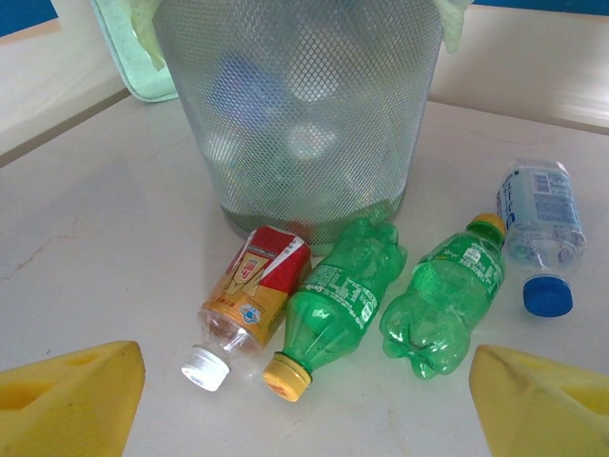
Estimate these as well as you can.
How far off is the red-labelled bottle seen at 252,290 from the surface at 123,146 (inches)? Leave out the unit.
15.0
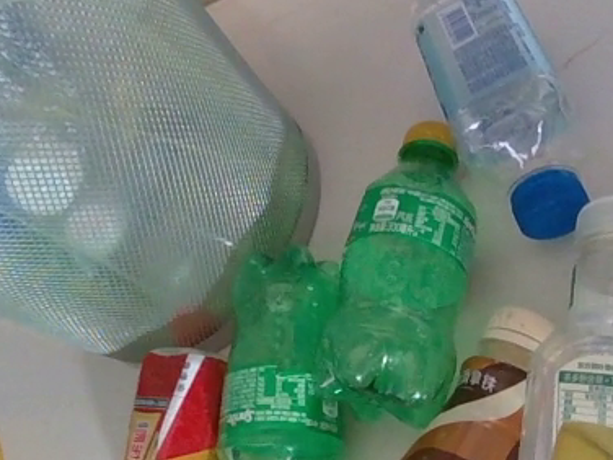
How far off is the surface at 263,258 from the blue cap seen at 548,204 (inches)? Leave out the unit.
5.8
